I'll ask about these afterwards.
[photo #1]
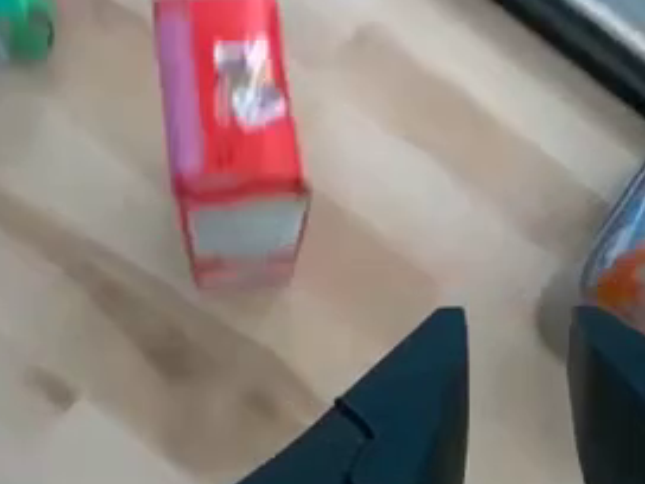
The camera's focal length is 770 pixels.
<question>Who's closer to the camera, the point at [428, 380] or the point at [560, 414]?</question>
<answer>point at [428, 380]</answer>
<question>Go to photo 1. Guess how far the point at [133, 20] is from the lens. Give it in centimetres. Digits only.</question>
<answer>38.9</answer>
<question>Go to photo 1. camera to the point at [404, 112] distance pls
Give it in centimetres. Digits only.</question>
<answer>38.7</answer>
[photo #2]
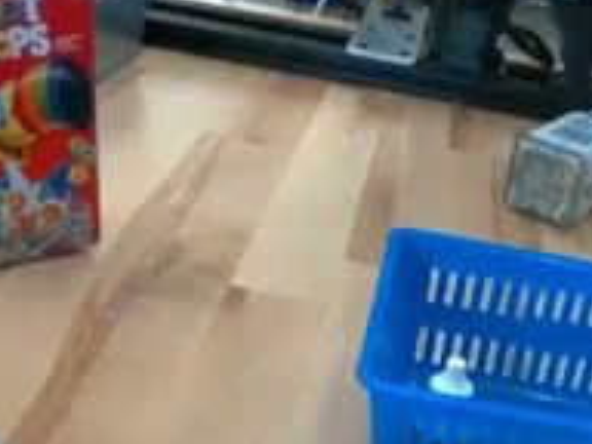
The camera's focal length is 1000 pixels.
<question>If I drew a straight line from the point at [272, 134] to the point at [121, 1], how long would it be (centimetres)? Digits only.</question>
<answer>16.0</answer>
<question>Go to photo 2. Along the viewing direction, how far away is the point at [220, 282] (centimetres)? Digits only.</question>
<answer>49.0</answer>
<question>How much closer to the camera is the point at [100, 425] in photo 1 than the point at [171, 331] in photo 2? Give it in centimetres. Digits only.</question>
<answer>10.4</answer>
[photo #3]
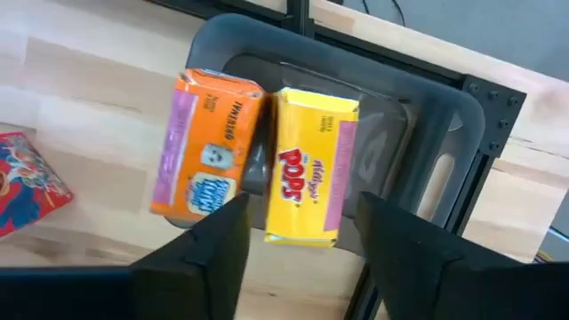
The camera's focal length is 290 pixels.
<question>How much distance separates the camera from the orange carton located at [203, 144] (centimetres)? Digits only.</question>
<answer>13.2</answer>
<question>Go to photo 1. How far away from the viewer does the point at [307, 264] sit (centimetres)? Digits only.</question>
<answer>36.5</answer>
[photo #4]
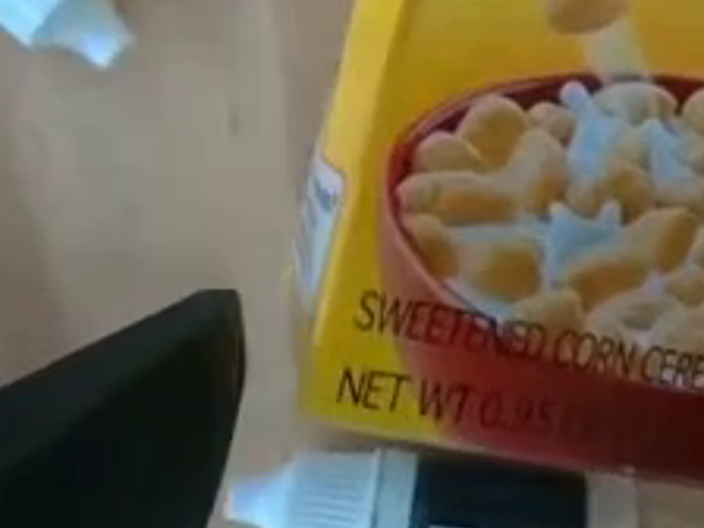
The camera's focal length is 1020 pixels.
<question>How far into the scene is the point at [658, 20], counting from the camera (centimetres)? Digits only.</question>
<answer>9.8</answer>
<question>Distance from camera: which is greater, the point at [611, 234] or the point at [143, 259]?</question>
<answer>point at [143, 259]</answer>
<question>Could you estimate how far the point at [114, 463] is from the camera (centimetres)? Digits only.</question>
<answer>8.5</answer>
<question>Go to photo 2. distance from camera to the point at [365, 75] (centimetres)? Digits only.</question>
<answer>79.5</answer>
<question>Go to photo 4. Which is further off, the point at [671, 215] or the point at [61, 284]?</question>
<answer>point at [61, 284]</answer>
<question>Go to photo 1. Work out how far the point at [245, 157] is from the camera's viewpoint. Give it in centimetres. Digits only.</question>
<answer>24.0</answer>
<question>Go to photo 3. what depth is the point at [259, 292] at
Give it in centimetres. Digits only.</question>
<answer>30.1</answer>
